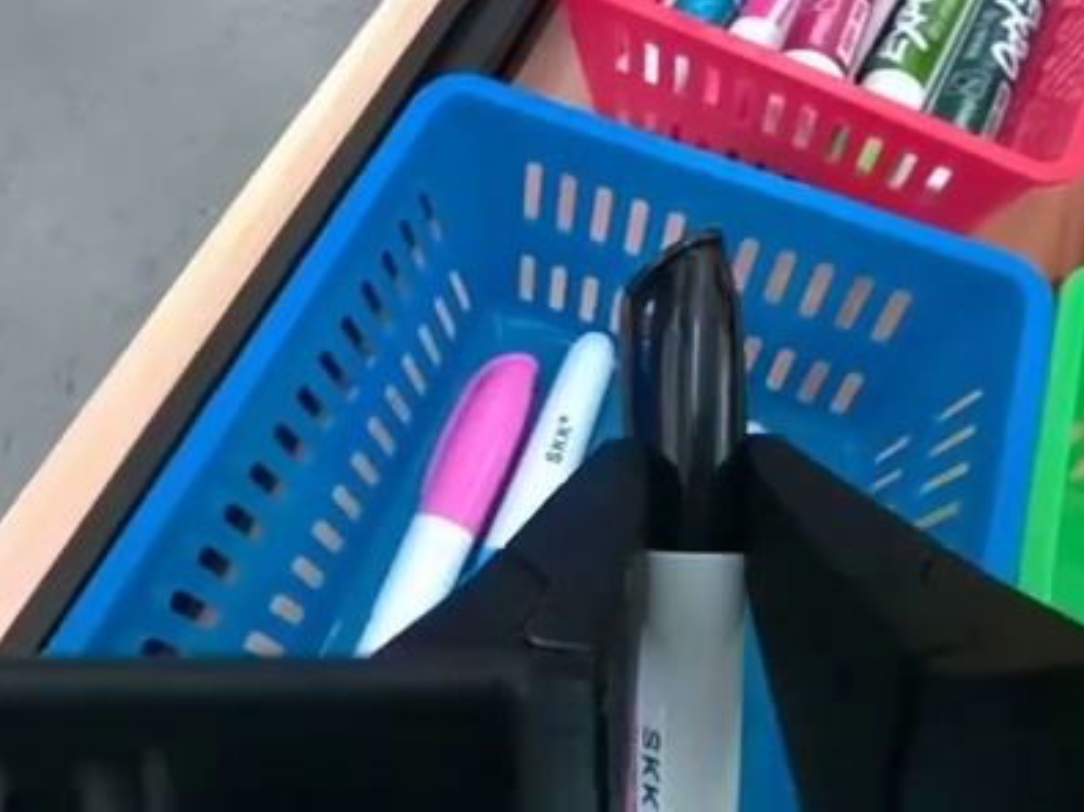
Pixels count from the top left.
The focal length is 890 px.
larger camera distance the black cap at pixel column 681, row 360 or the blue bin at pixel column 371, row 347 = blue bin
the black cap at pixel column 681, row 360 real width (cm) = 1.3
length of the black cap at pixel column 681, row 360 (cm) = 3.6
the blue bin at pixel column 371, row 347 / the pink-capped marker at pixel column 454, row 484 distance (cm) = 3.1
